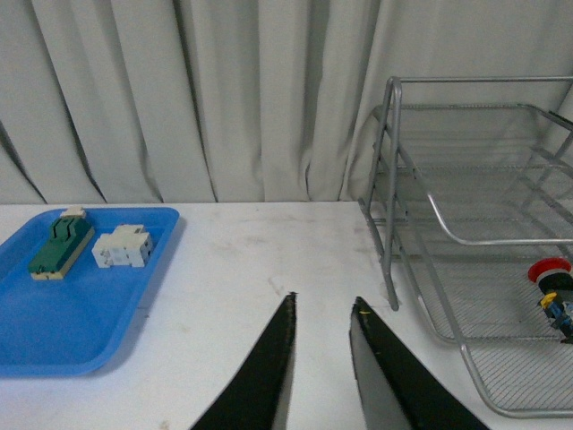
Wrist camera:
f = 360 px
What is the longest measurement of the green-and-cream block at <60, 249> (cm)? Answer in JSON. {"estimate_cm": 12.4}
What's the depth to the green-and-cream block at <60, 249> (cm)? Answer in JSON. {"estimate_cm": 53.9}
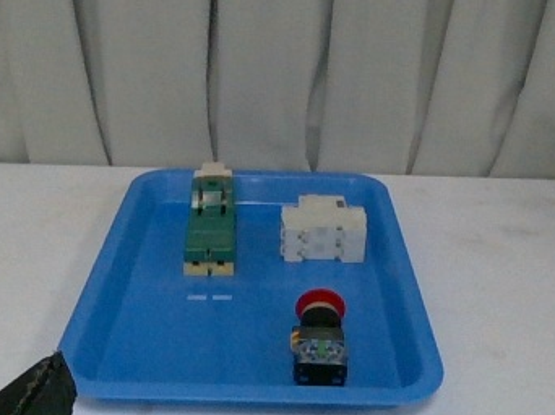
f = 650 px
What's the depth to the green-and-cream block at <211, 226> (cm)? Answer in JSON. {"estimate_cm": 58.4}
